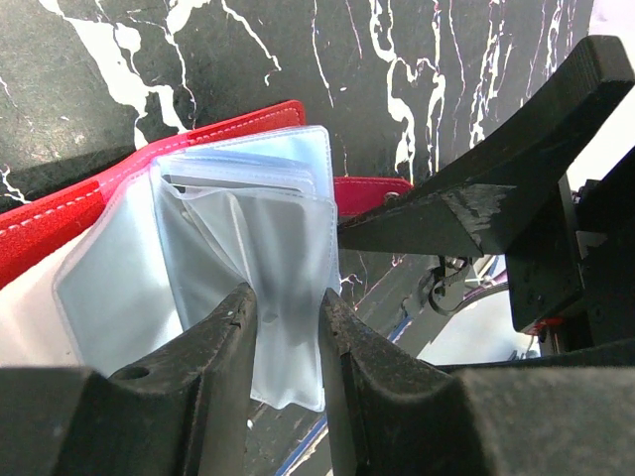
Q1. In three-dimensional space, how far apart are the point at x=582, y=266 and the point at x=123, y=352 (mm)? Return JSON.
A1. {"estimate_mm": 155}

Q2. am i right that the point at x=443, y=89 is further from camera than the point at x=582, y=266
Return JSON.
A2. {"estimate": true}

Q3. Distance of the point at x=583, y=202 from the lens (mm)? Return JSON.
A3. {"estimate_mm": 163}

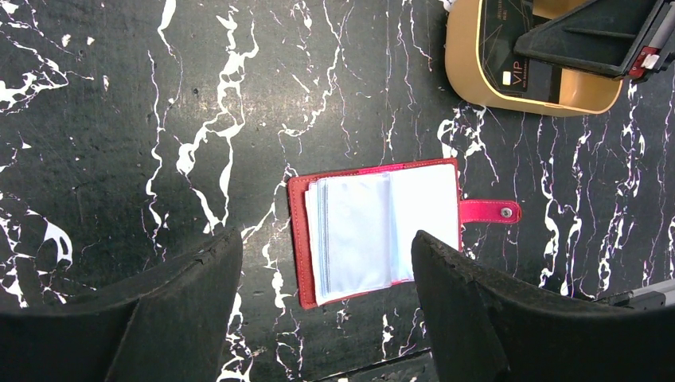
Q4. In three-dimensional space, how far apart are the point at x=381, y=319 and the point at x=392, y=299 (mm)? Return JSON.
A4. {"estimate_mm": 20}

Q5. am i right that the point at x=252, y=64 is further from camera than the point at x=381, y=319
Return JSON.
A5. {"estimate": false}

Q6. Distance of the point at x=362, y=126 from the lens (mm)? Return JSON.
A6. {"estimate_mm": 276}

